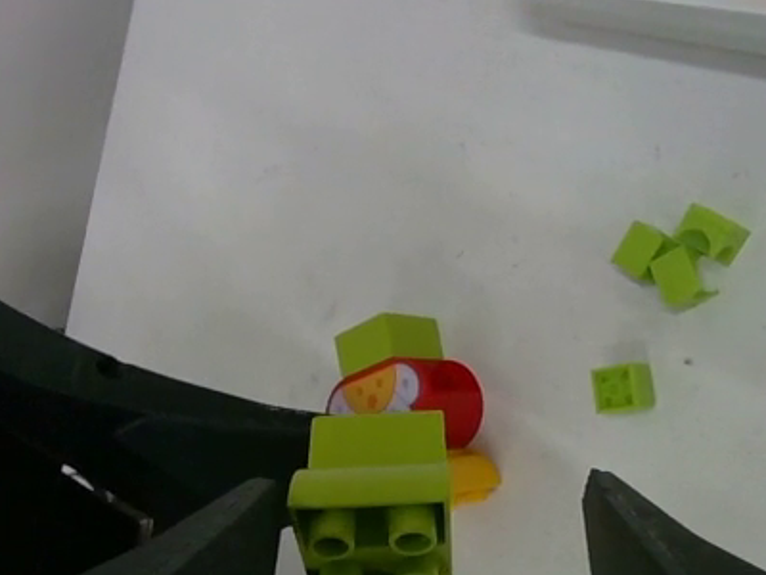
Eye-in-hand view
- the tiny lime-green plastic brick located at [621, 386] physical width: 2.0 centimetres.
- the tiny lime-green plastic brick located at [621, 386] depth estimate: 25.4 centimetres.
